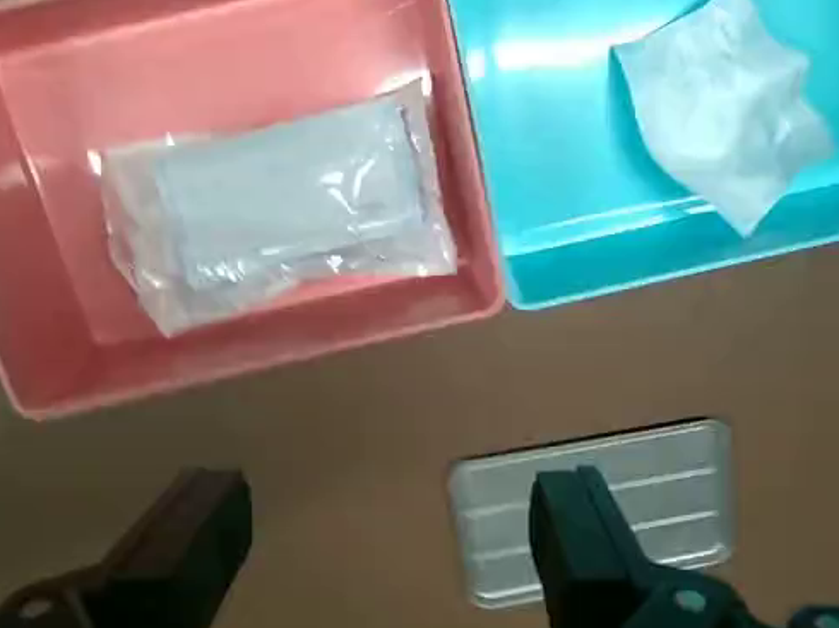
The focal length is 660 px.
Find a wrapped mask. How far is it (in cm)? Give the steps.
Position in the image: (276, 211)
Opposite edges: (109, 247), (437, 174)
Apparent span = sqrt((437 - 109)**2 + (247 - 174)**2) = 336 px
Real span ~ 25.4 cm
Distance from the camera = focal length * real span / apparent span = 660 * 25.4 / 336 = 49.9 cm
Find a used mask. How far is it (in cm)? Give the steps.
Position in the image: (723, 105)
Opposite edges: (660, 29), (792, 180)
Apparent span = sqrt((792 - 660)**2 + (180 - 29)**2) = 201 px
Real span ~ 14.2 cm
Distance from the camera = focal length * real span / apparent span = 660 * 14.2 / 201 = 46.6 cm
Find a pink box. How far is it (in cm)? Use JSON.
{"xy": [252, 355], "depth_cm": 43.5}
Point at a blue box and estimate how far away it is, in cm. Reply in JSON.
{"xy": [670, 248], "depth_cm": 46.7}
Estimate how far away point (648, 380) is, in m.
0.549
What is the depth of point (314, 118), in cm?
45.8
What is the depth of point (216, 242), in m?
0.466
